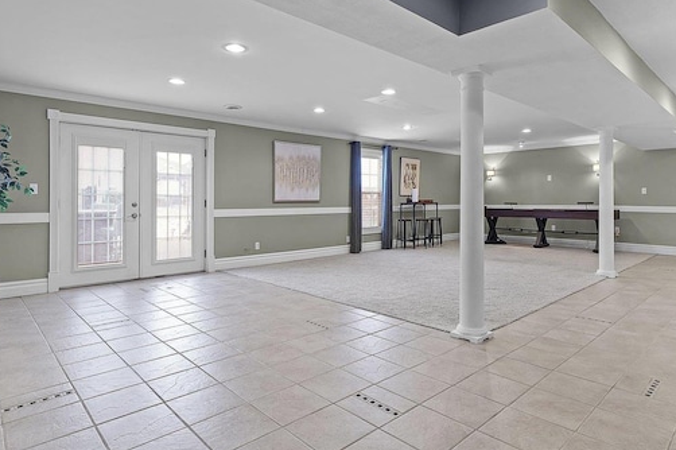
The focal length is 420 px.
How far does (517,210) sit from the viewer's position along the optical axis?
9.94m

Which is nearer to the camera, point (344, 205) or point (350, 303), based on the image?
point (350, 303)

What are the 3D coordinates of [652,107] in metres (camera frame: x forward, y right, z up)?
(4.47, 3.44, 1.29)

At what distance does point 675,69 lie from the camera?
13.3 ft

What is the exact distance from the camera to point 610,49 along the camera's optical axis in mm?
3002

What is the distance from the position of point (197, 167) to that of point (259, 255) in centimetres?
176

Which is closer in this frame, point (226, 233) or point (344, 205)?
point (226, 233)

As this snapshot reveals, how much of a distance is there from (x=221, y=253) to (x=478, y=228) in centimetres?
439

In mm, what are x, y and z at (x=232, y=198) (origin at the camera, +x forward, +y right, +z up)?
(6718, -1682, 430)

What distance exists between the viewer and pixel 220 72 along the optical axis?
13.9 ft

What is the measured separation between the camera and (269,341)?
3321mm

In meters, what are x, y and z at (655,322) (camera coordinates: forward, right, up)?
(3.77, 2.86, -0.88)

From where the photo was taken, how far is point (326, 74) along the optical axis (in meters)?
4.29

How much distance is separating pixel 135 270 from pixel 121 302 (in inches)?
52.0

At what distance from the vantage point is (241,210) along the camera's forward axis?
6833 millimetres

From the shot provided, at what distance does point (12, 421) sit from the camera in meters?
2.20

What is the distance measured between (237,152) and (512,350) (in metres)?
5.09

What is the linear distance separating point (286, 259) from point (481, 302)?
4554mm

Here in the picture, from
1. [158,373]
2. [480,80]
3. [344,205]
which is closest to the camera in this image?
[158,373]

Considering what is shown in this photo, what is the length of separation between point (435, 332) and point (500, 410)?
1316 mm

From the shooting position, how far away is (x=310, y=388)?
251 cm

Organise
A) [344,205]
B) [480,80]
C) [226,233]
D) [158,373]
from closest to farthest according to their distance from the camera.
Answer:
[158,373] < [480,80] < [226,233] < [344,205]

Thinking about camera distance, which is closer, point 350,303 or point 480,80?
point 480,80
